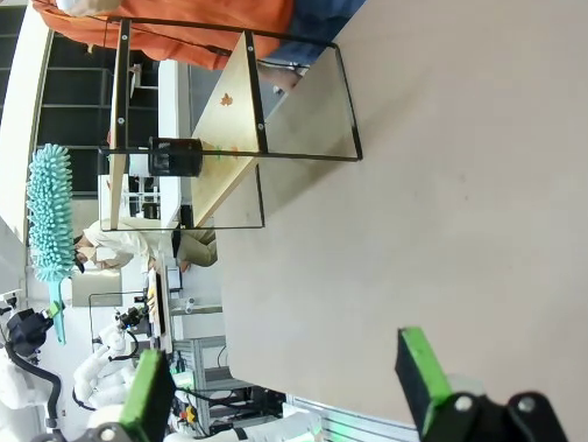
Point [16, 214] — depth? I'd say 5.16 meters.
Of the two, point [89, 168] and point [416, 215], which one is farther back? I'd go with point [89, 168].
How far does point [98, 283] lie from the point of view of this shot? About 5.67 meters.
Would you say point [276, 290] or point [537, 130] is farther from the camera? The farther one is point [276, 290].
Range to point [225, 215]? About 1.21 meters from the camera.
